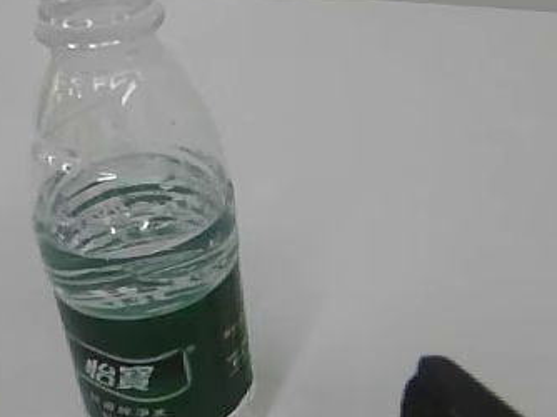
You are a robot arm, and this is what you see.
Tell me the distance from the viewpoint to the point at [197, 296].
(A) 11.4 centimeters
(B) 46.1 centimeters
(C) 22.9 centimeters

C

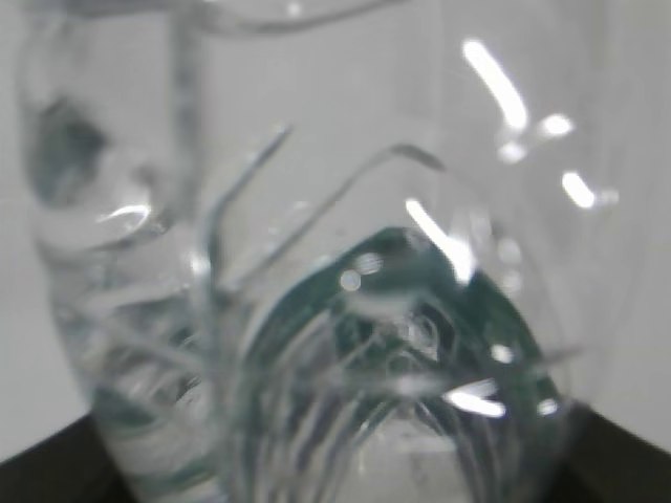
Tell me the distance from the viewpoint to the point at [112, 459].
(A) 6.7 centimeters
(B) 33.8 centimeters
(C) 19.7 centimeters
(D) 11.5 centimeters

A

